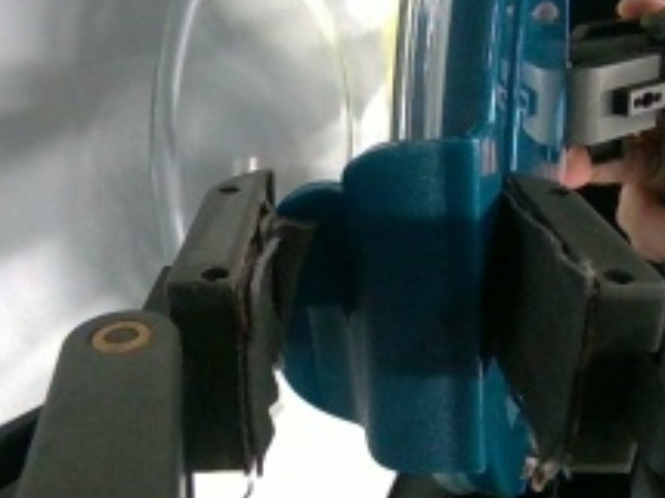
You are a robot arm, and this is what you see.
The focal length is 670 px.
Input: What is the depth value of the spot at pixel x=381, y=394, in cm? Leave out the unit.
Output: 10.2
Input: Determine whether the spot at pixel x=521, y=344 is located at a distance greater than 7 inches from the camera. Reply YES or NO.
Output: NO
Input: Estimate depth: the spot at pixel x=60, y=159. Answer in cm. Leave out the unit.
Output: 14.6
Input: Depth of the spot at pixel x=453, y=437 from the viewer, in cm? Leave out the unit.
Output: 10.4
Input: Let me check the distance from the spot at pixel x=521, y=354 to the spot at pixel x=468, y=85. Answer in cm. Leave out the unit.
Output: 4.5
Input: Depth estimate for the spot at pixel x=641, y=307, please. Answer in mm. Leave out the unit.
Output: 74
